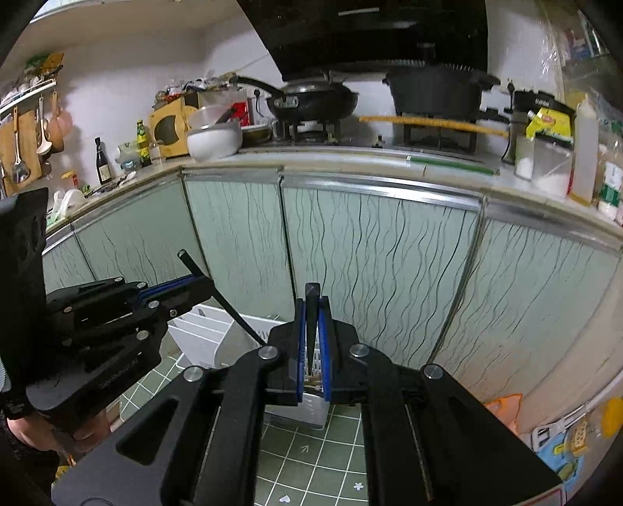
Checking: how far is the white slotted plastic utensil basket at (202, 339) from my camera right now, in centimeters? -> Somewhere near 27.0 centimeters.
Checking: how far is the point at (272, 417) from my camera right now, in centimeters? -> Somewhere near 30.8 centimeters.
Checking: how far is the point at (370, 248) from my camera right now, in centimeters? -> Somewhere near 52.0 centimeters.
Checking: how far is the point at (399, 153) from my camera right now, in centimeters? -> Somewhere near 47.8 centimeters.
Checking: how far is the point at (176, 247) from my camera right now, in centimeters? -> Somewhere near 81.1 centimeters.
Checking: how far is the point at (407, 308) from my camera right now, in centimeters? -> Somewhere near 53.9 centimeters.
